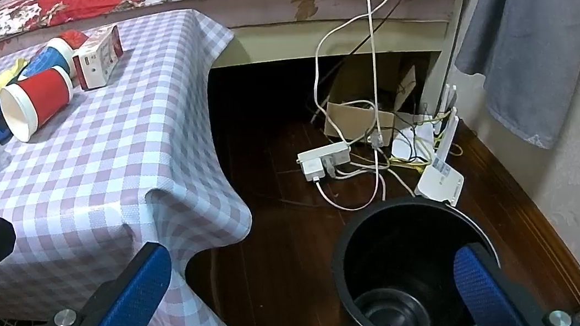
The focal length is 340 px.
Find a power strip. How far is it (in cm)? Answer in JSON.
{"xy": [313, 161], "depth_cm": 84.5}
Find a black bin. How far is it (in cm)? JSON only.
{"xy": [404, 308], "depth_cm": 57.7}
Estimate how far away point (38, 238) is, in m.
0.20
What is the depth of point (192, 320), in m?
0.25
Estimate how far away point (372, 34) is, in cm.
80.3
